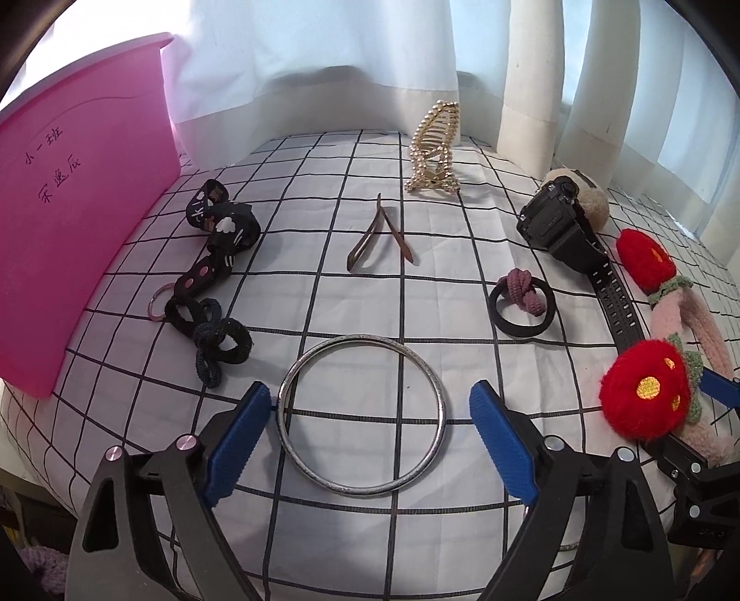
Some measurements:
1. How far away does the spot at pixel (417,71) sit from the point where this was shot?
202 millimeters.
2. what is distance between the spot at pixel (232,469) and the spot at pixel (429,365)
93 millimeters.
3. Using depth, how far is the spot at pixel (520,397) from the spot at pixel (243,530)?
135 millimeters.
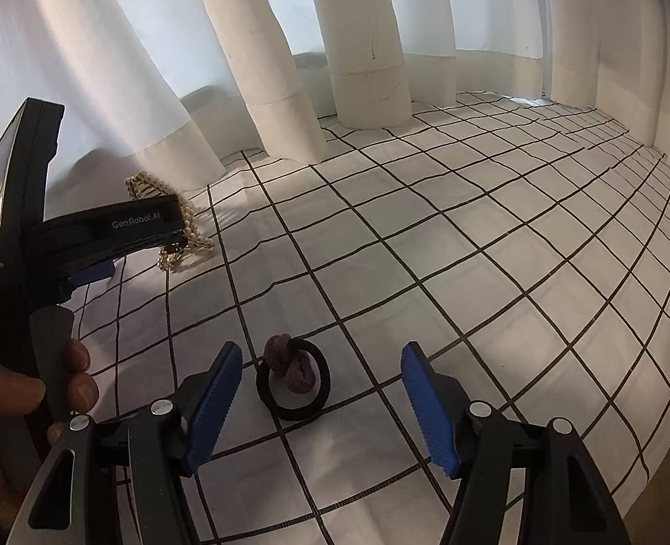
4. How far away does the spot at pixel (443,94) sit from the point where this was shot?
300 millimeters.
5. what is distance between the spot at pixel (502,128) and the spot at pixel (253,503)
379 millimeters.
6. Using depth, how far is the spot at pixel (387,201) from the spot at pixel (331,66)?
162 millimeters.
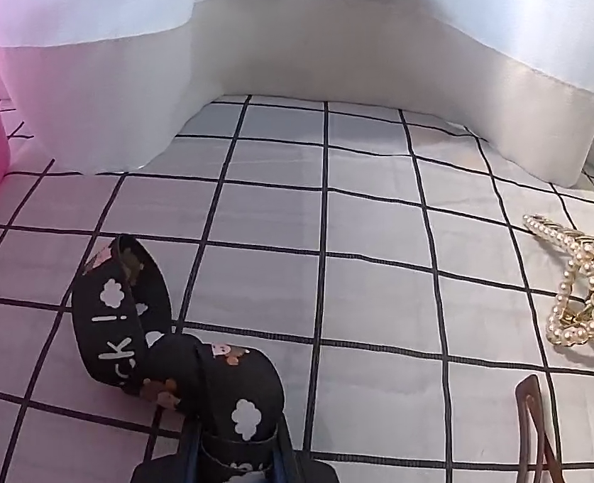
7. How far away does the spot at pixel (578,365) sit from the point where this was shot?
150 millimeters.
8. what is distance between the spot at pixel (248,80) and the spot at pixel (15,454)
234 millimeters.
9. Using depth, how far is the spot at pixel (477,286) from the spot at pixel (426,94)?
138 millimeters.
